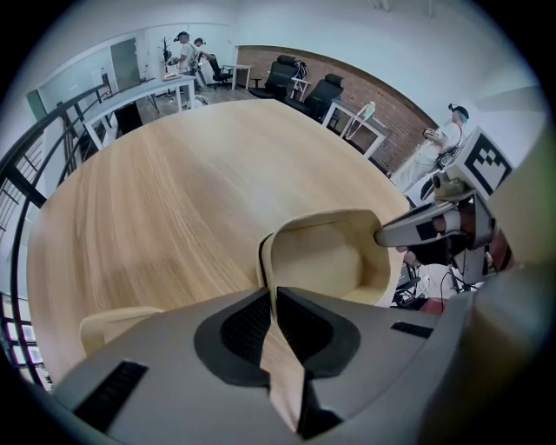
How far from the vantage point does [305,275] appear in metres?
0.134

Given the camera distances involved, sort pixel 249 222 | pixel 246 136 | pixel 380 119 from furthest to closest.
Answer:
pixel 380 119, pixel 246 136, pixel 249 222

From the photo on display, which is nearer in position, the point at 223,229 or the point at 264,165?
the point at 223,229

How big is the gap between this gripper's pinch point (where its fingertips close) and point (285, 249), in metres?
0.036

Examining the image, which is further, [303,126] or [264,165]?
[303,126]

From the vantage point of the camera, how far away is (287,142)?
32.2cm

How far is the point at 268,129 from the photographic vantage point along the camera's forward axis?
337 mm

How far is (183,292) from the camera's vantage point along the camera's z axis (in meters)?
0.128

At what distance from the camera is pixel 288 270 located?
0.132 meters

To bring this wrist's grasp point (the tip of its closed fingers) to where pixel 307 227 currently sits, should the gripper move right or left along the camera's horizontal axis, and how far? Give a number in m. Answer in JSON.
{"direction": "right", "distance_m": 0.030}

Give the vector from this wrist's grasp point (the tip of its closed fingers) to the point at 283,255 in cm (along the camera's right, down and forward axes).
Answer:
(0.2, -2.0, 2.4)

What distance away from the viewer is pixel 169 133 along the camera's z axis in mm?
253

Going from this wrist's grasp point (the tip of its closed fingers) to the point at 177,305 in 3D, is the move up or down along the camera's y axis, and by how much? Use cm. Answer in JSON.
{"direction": "down", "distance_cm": 4.5}

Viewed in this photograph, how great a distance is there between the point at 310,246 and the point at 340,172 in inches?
10.73

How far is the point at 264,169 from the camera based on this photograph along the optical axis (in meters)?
0.252

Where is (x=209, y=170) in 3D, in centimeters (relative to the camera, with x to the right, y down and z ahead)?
(-12.0, -9.7, 22.0)

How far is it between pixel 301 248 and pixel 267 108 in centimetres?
58.0

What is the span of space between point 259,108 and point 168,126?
0.338m

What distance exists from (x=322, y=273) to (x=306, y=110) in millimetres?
2131

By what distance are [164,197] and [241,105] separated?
0.481 meters

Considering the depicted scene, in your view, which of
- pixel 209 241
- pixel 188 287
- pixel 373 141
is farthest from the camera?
pixel 373 141

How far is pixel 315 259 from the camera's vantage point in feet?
0.459

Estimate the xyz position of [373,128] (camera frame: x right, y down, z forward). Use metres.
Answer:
(1.092, -1.042, 1.043)

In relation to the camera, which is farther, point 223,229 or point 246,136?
point 246,136

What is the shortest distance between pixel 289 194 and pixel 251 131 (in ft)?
0.757

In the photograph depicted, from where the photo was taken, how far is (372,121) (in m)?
1.171

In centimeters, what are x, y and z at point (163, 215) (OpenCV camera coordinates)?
(-16.8, -1.2, 16.4)
